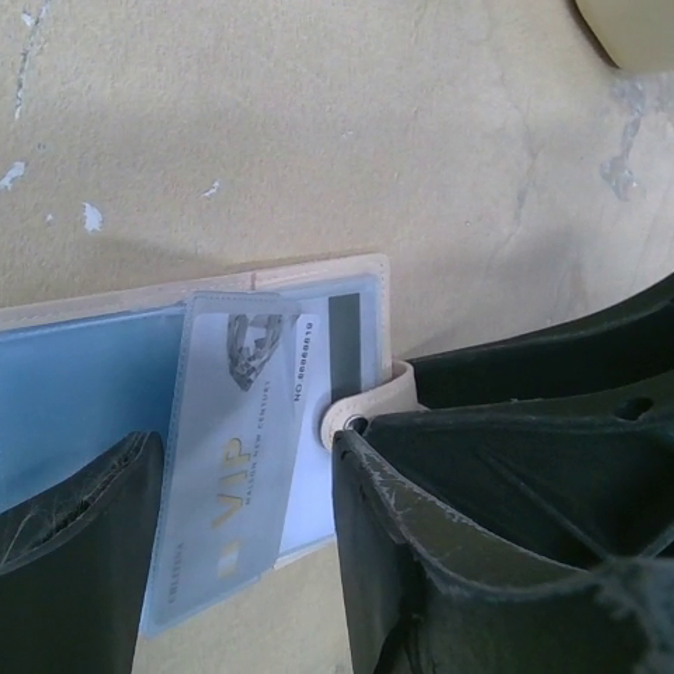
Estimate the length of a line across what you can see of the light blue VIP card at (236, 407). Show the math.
Actual span ≈ 9.5 cm
Edges: (211, 602), (252, 292)
Span in pixels = √((252 - 211)² + (602 - 292)²) = 313 px
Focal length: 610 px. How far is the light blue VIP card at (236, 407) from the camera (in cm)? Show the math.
Distance = focal length × actual span / span in pixels = 610 × 9.5 / 313 = 18.5 cm
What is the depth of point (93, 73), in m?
0.152
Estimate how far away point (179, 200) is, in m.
0.171
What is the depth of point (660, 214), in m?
0.334
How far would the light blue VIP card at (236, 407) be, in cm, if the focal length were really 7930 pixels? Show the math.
Distance = focal length × actual span / span in pixels = 7930 × 9.5 / 313 = 240.7 cm
